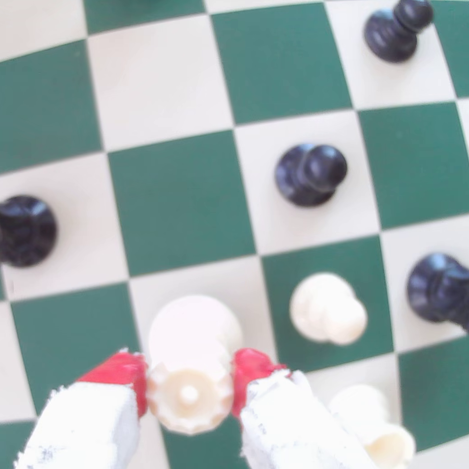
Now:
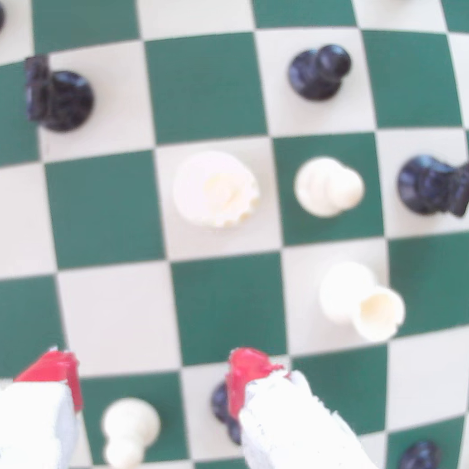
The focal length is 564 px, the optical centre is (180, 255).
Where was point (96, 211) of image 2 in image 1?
[71, 353]
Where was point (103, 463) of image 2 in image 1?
out of view
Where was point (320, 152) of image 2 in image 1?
[317, 268]
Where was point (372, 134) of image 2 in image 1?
[376, 237]
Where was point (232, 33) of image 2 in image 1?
[209, 134]
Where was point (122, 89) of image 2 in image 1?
[87, 214]
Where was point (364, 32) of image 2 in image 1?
[361, 114]
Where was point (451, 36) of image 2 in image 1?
[460, 103]
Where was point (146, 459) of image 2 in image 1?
out of view
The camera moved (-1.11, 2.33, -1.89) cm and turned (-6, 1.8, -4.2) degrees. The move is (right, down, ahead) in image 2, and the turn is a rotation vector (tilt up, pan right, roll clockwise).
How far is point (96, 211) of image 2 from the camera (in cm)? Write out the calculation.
Same point in image 1: (71, 353)
Lens distortion: small
Without the rotation = (71, 353) rotated by (6, -1.8, 4.2) degrees = (49, 285)
Shift in y = 285 - 211 = 74 px
Pixels from centre = 285 - 255 = 30 px
Depth = (focal length * move down - pixels from centre * move ahead) / shift = (564 * 2.33 - 30 * (-1.89)) / 74 = (1314.12 - (-56.7)) / 74 = 1370.82 / 74 = 18.5 cm
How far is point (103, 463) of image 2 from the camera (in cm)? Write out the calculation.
Same point in image 1: out of view, so can't triangulate
Depth ~ 19.2 cm
